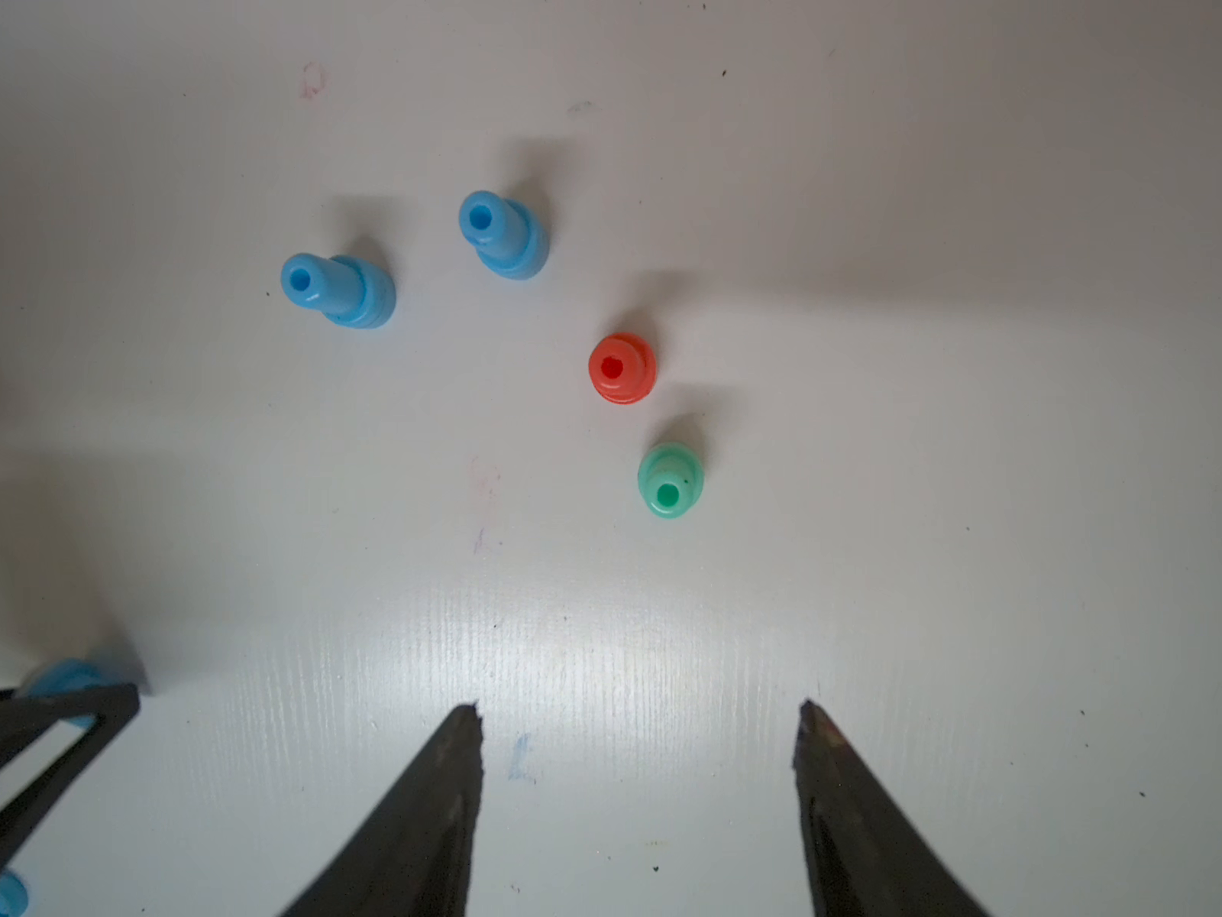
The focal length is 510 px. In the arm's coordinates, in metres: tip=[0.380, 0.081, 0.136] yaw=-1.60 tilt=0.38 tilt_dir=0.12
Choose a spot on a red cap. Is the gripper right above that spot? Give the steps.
Red cap: at (622, 361)
Spot straight below the gripper: (657, 548)
Offset right in the picture: about -0.012 m
Offset up in the picture: about 0.072 m
Picture right, in the arm's axes = (cos(yaw), sin(yaw)) = (cos(-1.60), sin(-1.60)) = (-0.029, -1.000)
Picture up, in the arm's axes = (-sin(yaw), cos(yaw)) = (1.000, -0.029)
Move = offset right * picture right + offset up * picture up = -0.012 * (-0.029, -1.000) + 0.072 * (1.000, -0.029) = (0.072, 0.010) m
New position = tip + move = (0.380, 0.081) + (0.072, 0.010) = (0.452, 0.091) m
Length of the move = sqrt(0.072^2 + 0.010^2) = 0.073 m
Lined up (within 0.02 m)? 0.073 >= 0.02, so no
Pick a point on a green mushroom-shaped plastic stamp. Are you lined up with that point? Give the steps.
Green mushroom-shaped plastic stamp: at (668, 479)
Spot straight below the gripper: (657, 548)
Offset right in the picture: about 0.004 m
Offset up in the picture: about 0.034 m
Picture right, in the arm's axes = (cos(yaw), sin(yaw)) = (cos(-1.60), sin(-1.60)) = (-0.029, -1.000)
Picture up, in the arm's axes = (-sin(yaw), cos(yaw)) = (1.000, -0.029)
Move = offset right * picture right + offset up * picture up = 0.004 * (-0.029, -1.000) + 0.034 * (1.000, -0.029) = (0.034, -0.005) m
New position = tip + move = (0.380, 0.081) + (0.034, -0.005) = (0.414, 0.076) m
Length of the move = sqrt(0.034^2 + (-0.005)^2) = 0.034 m
Lined up (within 0.02 m)? 0.034 >= 0.02, so no
